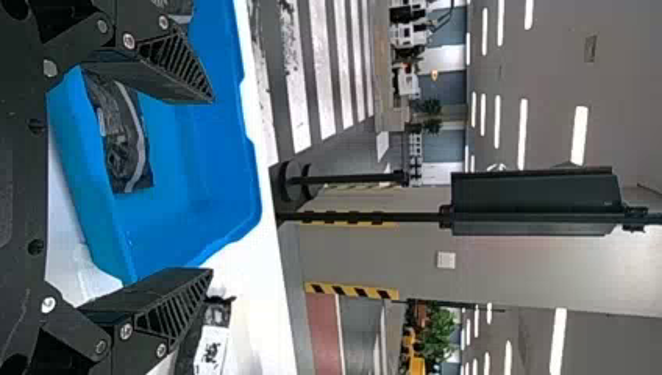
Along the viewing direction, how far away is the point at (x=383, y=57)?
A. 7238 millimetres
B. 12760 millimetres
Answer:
A. 7238 millimetres
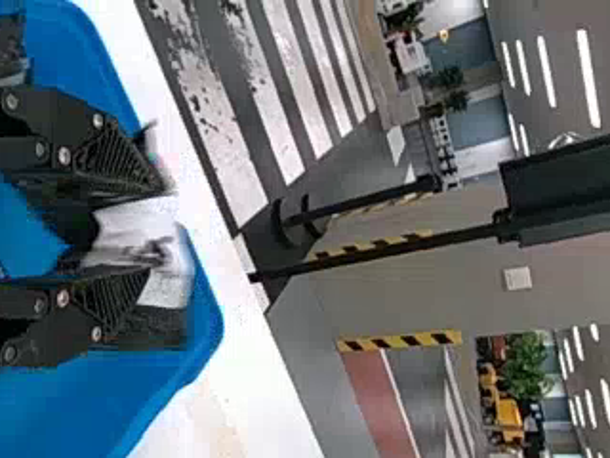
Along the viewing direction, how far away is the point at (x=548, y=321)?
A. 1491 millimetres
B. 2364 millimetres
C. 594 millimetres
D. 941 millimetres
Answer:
B. 2364 millimetres
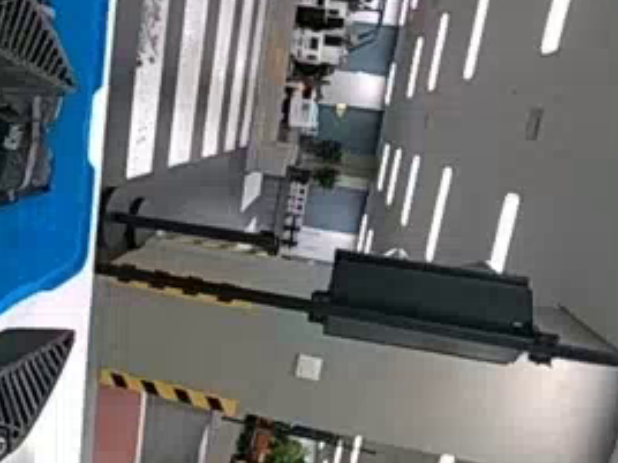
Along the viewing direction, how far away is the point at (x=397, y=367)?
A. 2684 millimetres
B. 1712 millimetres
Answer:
A. 2684 millimetres
